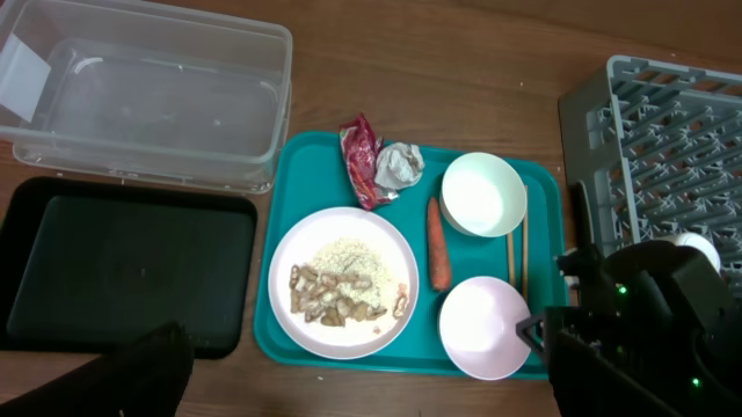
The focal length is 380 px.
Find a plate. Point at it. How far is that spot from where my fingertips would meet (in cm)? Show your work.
Where the fingertips would meet: pixel (368, 343), depth ≈ 9.5 cm
Plate: pixel (341, 221), depth ≈ 49.2 cm
Forward = object depth - fingertip depth = 49.2 - 9.5 = 39.7 cm
Right of the fingertips ≈ -3.9 cm
Down from the fingertips ≈ -1.8 cm
Total distance = √(forward² + right² + down²) = √(39.7² + (-3.9)² + (-1.8)²) = 39.9 cm
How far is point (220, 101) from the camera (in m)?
0.531
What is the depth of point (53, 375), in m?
0.409
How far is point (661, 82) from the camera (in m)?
0.585
